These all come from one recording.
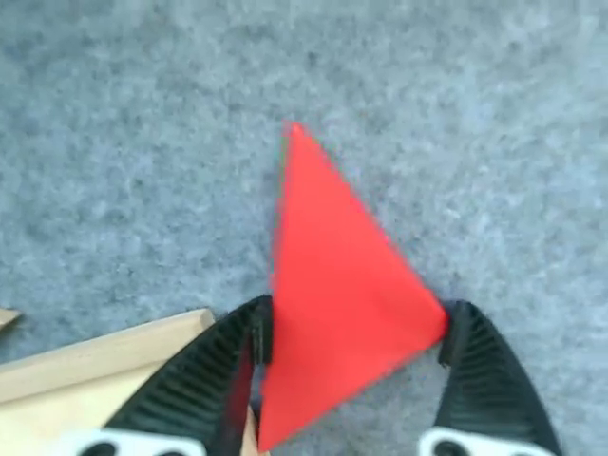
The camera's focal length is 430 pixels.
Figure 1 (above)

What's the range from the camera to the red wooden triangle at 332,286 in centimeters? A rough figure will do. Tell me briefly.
Roughly 11 centimetres from the viewpoint.
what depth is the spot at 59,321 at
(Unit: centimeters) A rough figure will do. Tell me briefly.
The depth is 13 centimetres.
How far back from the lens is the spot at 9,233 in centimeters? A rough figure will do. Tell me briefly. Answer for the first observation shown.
The camera is 13 centimetres from the spot at 9,233.
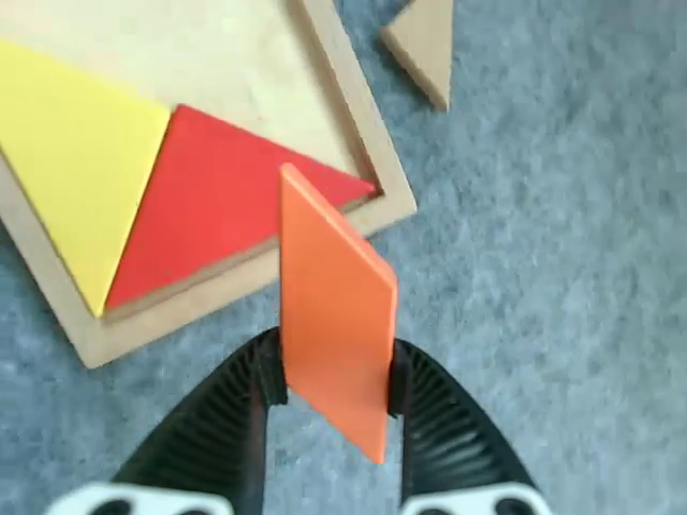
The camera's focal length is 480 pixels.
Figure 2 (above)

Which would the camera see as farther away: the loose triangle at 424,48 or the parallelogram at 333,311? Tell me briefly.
That would be the loose triangle.
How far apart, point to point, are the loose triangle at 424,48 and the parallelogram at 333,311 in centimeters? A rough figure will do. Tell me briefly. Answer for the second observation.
Straight line: 11 centimetres.
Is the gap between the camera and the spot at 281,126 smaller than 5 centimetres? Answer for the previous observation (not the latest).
no
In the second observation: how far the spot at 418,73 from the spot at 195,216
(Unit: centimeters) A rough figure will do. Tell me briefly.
Somewhere around 9 centimetres.
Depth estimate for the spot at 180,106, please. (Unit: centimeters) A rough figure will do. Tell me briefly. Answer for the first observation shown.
It's about 11 centimetres away.
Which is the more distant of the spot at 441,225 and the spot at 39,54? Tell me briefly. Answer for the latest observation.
The spot at 441,225.
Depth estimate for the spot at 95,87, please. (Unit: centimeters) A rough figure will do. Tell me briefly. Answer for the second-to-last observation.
12 centimetres.
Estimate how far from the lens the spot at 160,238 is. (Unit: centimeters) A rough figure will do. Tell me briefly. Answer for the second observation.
15 centimetres, roughly.
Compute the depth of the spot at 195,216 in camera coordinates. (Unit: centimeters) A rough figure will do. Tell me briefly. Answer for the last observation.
Looks like 15 centimetres.
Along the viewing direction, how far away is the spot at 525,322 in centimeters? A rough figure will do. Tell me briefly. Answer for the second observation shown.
Somewhere near 20 centimetres.
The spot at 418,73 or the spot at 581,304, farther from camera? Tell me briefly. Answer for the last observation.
The spot at 581,304 is deeper.
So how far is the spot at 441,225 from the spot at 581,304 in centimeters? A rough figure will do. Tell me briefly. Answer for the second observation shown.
About 7 centimetres.
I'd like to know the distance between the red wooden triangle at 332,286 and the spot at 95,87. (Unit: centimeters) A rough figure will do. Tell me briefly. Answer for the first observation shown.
Roughly 8 centimetres.
